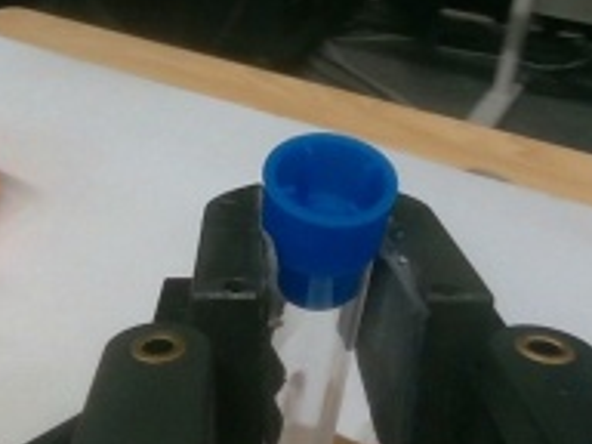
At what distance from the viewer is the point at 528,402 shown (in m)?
0.063

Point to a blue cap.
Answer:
(328,214)

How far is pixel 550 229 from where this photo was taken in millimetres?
411

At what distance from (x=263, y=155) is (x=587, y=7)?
56.68 inches

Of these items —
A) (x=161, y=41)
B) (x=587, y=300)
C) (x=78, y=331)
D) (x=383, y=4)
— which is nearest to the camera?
(x=78, y=331)

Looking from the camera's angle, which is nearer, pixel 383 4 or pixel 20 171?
pixel 20 171

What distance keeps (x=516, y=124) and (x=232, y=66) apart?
1257mm

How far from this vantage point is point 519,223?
1.361ft

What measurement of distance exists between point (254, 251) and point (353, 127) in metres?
0.467

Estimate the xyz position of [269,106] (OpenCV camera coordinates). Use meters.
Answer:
(-0.023, -0.096, 0.555)

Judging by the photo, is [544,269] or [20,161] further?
[20,161]

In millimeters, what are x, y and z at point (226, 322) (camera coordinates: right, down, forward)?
(-7, 10, 70)

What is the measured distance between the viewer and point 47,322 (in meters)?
0.337

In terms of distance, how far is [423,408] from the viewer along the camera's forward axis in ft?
0.255

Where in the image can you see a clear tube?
[319,349]

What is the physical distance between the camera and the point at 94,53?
62.0cm

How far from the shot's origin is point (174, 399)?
0.060 m

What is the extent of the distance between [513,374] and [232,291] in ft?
0.094

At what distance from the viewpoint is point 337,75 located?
1.897 m
